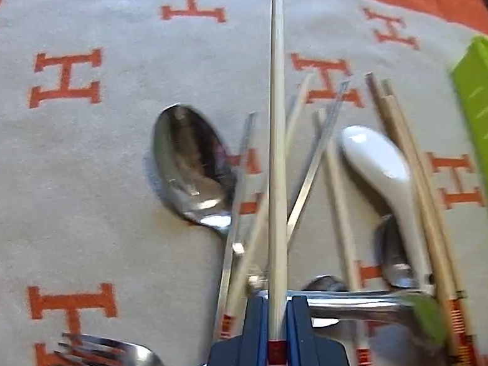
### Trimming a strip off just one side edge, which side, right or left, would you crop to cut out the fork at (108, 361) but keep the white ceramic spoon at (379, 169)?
left

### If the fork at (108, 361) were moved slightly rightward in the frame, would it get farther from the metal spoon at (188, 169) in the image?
no

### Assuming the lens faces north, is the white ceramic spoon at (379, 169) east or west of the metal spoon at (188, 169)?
east

